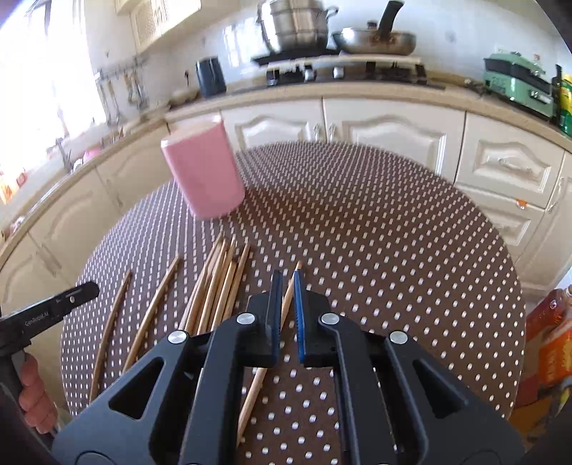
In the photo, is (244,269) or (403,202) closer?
(244,269)

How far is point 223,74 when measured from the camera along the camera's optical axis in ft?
4.029

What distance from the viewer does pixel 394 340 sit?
0.061m

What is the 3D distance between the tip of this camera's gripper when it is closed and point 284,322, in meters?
0.047

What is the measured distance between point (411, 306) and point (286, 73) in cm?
89.6

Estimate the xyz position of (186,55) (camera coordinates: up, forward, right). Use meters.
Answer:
(1.243, 1.193, -0.767)

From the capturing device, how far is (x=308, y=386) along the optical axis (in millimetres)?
112

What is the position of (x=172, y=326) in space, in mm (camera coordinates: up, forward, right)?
(-94, 159, -102)

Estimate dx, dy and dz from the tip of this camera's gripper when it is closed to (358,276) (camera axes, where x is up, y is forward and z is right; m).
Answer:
(-0.010, 0.043, 0.057)

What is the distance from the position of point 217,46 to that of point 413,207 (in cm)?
156.0

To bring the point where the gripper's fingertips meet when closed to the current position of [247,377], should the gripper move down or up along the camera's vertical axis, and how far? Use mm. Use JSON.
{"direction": "down", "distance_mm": 72}

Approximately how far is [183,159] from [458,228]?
307 mm

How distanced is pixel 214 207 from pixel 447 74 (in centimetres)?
112.6

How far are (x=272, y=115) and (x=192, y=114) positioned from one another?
0.401m

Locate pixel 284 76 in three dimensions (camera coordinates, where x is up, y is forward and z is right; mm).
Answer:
(576, 751, -12)

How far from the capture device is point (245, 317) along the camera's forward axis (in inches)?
3.12

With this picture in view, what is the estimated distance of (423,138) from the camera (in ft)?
1.578

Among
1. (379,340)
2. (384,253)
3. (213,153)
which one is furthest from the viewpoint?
(213,153)

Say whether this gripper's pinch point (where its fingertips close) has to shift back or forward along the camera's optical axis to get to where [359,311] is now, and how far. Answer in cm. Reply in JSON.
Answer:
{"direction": "forward", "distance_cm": 2.0}

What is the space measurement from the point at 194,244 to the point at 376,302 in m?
0.200

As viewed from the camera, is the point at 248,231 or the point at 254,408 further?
the point at 248,231

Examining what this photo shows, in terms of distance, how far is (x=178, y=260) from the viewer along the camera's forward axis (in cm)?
22.2

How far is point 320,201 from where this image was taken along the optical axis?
0.260 metres

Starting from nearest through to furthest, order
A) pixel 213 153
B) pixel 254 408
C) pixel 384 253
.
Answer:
pixel 254 408, pixel 384 253, pixel 213 153

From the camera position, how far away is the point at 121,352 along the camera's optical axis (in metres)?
0.136

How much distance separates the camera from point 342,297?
161 mm

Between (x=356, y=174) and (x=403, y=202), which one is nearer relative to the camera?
(x=403, y=202)
